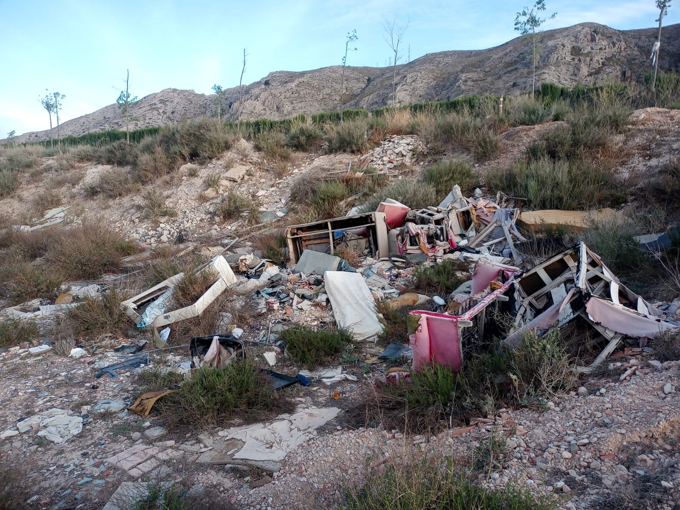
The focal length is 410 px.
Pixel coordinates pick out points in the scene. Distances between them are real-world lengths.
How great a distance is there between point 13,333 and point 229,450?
4.49 meters

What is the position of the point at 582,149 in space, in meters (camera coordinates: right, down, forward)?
(5.58, -2.42, 9.45)

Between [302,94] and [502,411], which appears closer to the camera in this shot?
[502,411]

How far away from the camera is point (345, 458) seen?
9.43 ft

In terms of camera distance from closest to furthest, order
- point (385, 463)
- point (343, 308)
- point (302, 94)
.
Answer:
point (385, 463), point (343, 308), point (302, 94)

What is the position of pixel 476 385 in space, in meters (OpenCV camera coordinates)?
(1.08, 1.04, 3.28)

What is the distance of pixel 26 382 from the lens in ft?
15.3

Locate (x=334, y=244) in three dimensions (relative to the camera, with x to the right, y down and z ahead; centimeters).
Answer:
(-11, -21, 816)

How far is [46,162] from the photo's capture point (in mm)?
18969

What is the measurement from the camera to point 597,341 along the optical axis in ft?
11.4

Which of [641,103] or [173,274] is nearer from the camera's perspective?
[173,274]

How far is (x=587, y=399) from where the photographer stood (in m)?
2.85

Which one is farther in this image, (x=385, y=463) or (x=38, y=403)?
(x=38, y=403)

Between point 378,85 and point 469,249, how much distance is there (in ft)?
124

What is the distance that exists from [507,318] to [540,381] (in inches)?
34.8

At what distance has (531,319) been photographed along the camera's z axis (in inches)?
152

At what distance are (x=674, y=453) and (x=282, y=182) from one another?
491 inches

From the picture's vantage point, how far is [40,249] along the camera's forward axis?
10023 millimetres

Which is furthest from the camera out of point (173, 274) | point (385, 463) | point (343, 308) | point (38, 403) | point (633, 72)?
point (633, 72)

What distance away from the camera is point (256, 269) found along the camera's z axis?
7.65 metres

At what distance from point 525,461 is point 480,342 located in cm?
149

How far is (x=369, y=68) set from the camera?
50.3m

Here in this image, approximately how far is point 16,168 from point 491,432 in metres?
22.5
